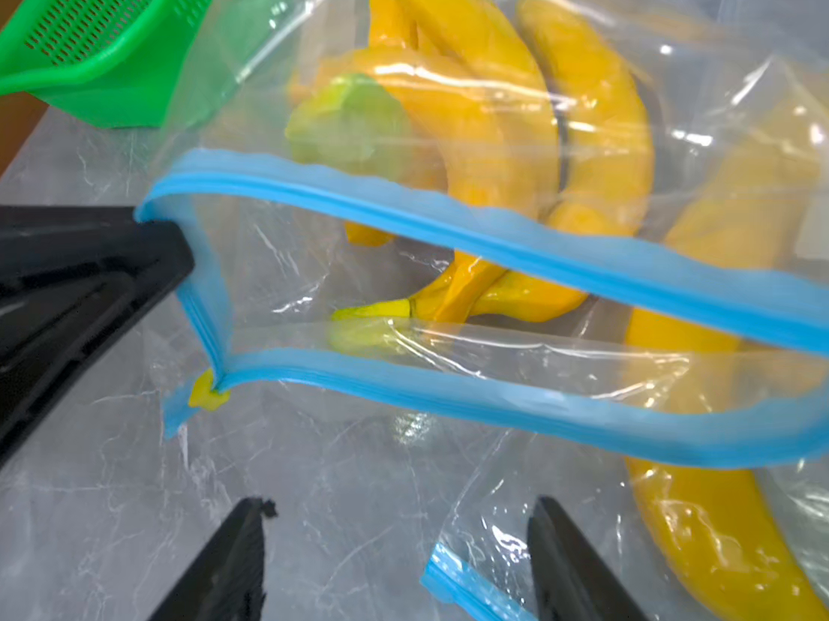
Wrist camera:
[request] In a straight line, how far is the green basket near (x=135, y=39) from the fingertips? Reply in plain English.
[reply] The separation between the fingertips and the green basket measures 0.333m.
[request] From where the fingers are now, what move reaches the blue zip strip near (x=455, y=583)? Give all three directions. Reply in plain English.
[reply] For the jaws to reach the blue zip strip near (x=455, y=583), they need to travel 0.020m to the right, 0.098m down and 0.049m forward.
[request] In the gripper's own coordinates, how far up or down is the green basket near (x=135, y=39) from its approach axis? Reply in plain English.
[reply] The up/down move of the end effector in its own frame that lines it up with the green basket near (x=135, y=39) is 0.049m up.
